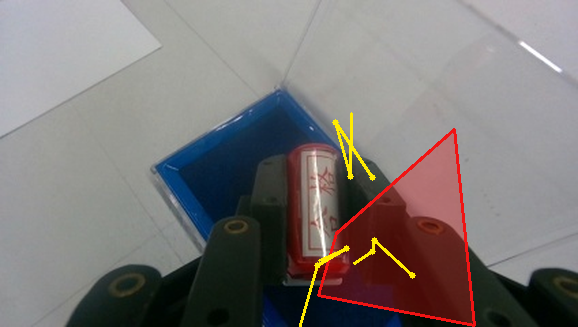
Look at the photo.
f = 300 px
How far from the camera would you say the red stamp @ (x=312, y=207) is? About 93mm from the camera.
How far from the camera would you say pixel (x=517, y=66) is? 212mm from the camera.
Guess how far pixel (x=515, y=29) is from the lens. Around 227mm.
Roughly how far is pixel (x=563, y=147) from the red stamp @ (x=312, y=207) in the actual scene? Somewhere around 194mm.
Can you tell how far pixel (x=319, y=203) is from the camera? That's 93mm.
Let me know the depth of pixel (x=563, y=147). Its depth is about 187mm.
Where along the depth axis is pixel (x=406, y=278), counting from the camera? Estimated at 71mm.
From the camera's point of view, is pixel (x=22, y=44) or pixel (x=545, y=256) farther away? Pixel (x=22, y=44) lies farther out.
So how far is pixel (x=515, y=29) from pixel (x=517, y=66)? About 38mm apart.
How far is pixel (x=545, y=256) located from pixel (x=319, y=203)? ~153mm
